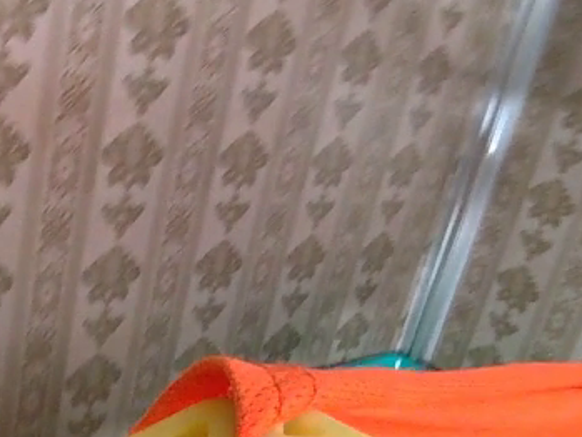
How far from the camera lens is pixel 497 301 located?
1.003m

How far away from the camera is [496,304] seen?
3.301 ft

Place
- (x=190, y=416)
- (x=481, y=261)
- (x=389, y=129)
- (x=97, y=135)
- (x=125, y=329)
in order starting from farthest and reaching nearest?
(x=481, y=261) > (x=389, y=129) > (x=125, y=329) > (x=97, y=135) > (x=190, y=416)

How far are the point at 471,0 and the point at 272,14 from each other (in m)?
0.325

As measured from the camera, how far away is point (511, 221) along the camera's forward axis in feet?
3.228

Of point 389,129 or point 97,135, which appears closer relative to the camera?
point 97,135

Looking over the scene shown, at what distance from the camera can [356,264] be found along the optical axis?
3.106 feet

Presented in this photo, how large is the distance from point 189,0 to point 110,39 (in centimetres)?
8.8

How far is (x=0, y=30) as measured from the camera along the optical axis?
51.7 centimetres

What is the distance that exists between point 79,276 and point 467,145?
2.005 ft

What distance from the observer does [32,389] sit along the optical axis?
2.234 ft

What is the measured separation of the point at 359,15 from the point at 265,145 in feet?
0.617

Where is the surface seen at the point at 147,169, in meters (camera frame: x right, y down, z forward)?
(-0.149, -0.051, 0.664)

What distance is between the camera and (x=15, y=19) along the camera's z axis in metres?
0.521

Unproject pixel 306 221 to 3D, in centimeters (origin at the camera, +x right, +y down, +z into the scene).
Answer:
(1.8, 0.3, 84.5)

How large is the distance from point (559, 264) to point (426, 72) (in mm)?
325

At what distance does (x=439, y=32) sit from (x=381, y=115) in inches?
5.26

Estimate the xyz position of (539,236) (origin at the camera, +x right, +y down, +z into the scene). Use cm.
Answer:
(34.9, 2.4, 95.2)

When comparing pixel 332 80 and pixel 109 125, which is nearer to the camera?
pixel 109 125

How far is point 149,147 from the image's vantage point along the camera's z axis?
65.4cm

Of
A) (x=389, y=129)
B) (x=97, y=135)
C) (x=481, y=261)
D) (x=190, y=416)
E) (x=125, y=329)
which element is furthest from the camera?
(x=481, y=261)

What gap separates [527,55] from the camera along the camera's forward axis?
948 mm

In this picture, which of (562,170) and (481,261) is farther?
(481,261)
